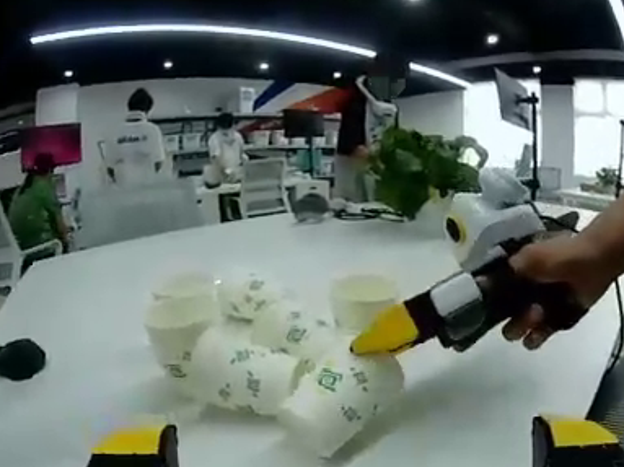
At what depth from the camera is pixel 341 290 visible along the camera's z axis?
0.334m

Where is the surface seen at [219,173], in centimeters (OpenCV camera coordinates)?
(-119.0, -77.4, 424.6)

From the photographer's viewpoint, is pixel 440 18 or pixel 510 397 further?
pixel 440 18

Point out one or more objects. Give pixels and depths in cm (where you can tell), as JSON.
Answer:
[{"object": "white table", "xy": [18, 446]}, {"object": "potted plant", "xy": [416, 170], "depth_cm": 81.0}]

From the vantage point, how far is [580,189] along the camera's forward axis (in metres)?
3.068

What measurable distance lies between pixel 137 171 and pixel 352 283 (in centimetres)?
231.7

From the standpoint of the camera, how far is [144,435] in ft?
0.279

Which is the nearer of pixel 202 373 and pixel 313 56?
pixel 202 373

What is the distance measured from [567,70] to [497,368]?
6.105 m

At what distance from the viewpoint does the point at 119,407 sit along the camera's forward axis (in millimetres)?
272

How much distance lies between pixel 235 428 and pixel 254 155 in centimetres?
542.5

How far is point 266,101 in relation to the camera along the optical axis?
19.435 ft

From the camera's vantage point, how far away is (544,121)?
4628 millimetres

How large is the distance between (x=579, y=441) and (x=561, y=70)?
6.359 m

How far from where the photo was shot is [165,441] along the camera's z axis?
85 millimetres

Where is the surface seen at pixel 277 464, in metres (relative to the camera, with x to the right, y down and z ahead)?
(-0.031, 0.171, 0.214)

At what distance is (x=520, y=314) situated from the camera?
225 millimetres

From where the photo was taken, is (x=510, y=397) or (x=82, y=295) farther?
(x=82, y=295)
